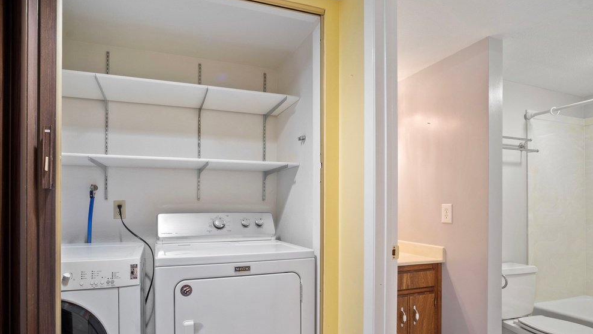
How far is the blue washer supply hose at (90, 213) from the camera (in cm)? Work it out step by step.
Opposite edges: (94, 184), (87, 242)
Real span ≈ 35.3 cm
Apparent span = √((94 - 87)² + (242 - 184)²) = 58 px
Focal length ≈ 320 px
Depth = focal length · real span / apparent span = 320 · 35.3 / 58 = 194.8 cm
